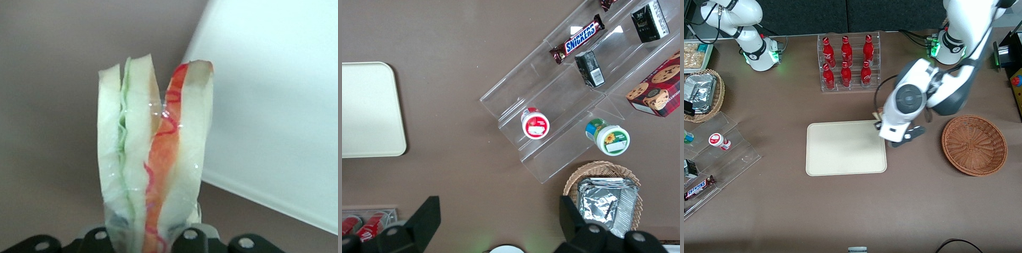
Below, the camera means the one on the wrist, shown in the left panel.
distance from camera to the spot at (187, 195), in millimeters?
125mm
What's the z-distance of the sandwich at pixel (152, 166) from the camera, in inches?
5.0in
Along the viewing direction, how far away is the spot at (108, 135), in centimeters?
13.8cm
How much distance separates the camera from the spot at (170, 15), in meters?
0.342m
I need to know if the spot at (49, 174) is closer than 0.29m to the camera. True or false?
false
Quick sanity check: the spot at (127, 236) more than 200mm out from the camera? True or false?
false
